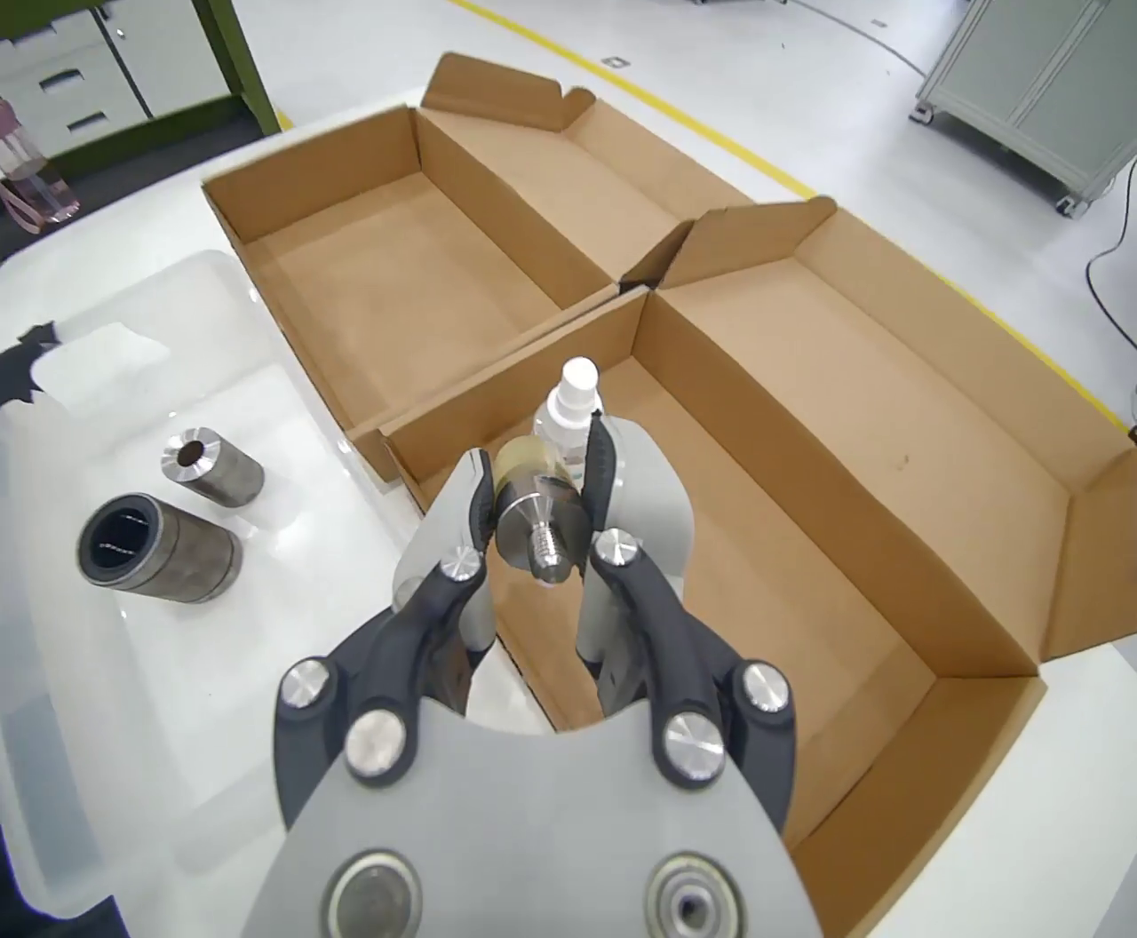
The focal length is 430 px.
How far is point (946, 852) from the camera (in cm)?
21.0
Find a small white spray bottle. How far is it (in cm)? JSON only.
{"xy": [572, 409], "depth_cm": 18.8}
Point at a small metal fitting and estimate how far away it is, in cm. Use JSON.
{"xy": [531, 515], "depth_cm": 10.9}
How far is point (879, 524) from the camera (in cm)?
24.0
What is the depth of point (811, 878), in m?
0.189
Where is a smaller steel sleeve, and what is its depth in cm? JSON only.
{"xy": [213, 468], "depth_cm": 25.6}
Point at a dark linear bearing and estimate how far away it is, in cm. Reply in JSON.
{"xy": [159, 552], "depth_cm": 21.3}
